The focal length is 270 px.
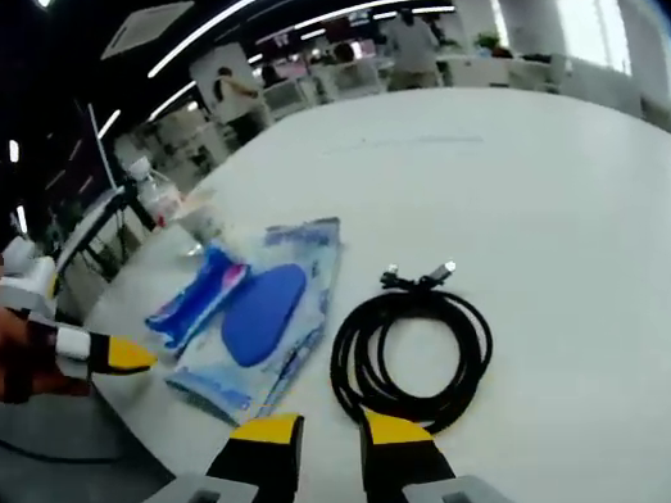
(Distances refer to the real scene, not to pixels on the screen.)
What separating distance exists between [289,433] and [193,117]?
5.123 meters

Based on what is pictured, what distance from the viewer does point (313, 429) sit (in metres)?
0.155

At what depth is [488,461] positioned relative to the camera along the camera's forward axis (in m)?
0.105

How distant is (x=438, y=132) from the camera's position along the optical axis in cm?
47.0

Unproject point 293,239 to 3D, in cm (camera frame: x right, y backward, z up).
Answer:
(-4.7, -29.8, 1.4)

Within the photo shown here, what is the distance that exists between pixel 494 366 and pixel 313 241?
0.207 meters

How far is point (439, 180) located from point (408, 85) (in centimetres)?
272.7

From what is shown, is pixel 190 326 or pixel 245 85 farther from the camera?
pixel 245 85

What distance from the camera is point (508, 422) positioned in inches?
4.63

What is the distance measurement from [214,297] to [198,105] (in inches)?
193.85

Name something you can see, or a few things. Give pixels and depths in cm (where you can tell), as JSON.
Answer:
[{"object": "cable", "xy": [415, 350]}, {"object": "packet", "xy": [268, 316], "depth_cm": 23.2}]

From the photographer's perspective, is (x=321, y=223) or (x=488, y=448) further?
(x=321, y=223)

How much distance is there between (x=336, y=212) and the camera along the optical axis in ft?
1.135

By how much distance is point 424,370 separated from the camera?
0.544 feet

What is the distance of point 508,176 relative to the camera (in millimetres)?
305

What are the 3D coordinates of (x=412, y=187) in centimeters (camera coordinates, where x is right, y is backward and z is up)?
(10.0, -33.9, 8.4)

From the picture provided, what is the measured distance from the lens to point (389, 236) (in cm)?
28.0

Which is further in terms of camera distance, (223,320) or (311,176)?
(311,176)
